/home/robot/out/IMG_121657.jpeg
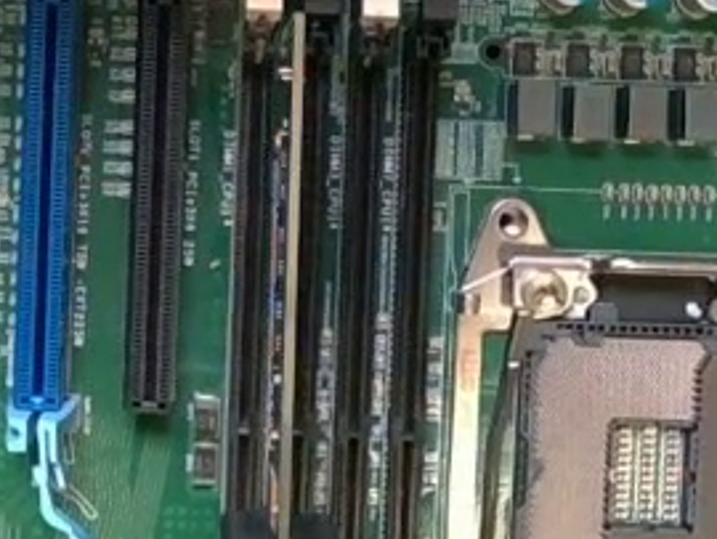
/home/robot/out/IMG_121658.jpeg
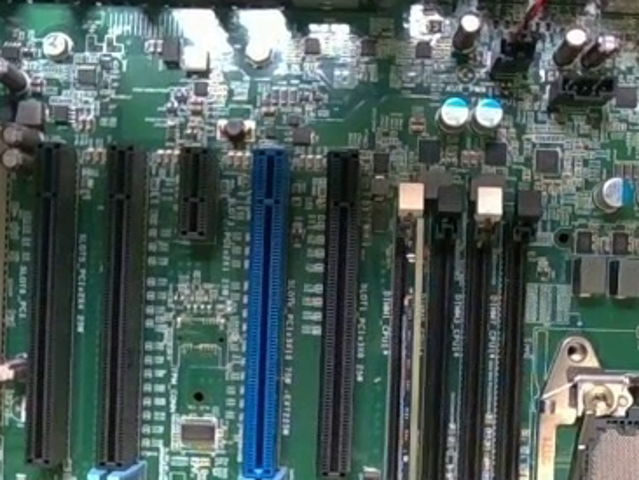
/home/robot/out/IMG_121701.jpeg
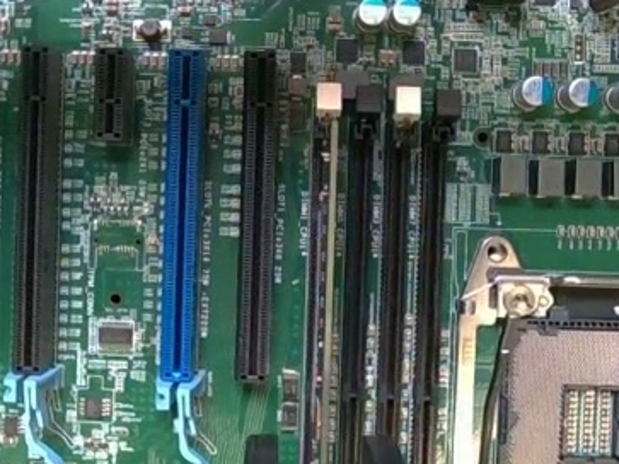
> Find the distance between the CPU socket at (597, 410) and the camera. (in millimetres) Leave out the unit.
196
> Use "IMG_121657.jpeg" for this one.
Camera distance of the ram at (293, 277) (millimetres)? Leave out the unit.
196
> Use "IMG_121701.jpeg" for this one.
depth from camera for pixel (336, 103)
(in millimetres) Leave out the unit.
171
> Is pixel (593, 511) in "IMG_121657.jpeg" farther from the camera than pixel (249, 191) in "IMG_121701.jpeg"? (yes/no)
Yes.
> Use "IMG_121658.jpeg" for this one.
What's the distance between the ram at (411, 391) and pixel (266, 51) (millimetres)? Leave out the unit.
106
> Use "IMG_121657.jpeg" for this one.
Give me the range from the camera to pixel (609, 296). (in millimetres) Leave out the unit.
211
